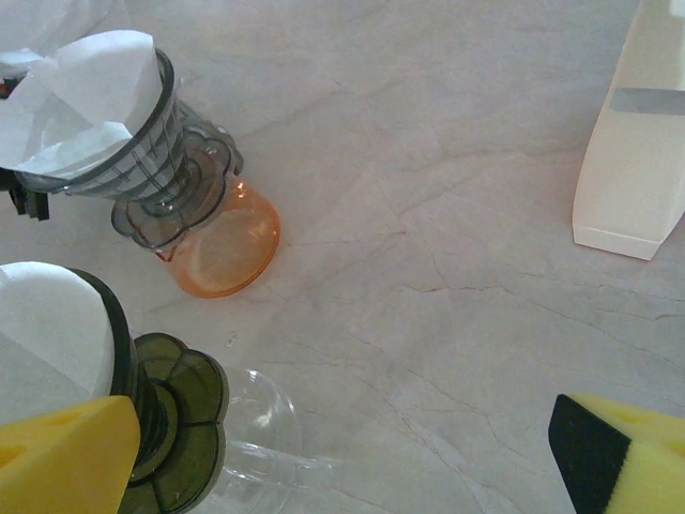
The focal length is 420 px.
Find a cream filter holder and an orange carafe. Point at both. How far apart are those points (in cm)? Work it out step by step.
Cream filter holder: pixel (632, 161), depth ≈ 27.9 cm
Orange carafe: pixel (219, 244), depth ≈ 37.7 cm
Difference across the image ≈ 30.7 cm
Depth difference = 37.7 - 27.9 = 9.8 cm
Total distance = √(difference across the image² + depth difference²) = √(30.7² + 9.8²) = 32.2 cm
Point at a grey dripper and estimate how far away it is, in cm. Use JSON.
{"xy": [145, 161], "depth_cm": 23.1}
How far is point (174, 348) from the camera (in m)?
0.219
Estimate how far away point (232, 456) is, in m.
0.286
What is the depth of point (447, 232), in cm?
32.0
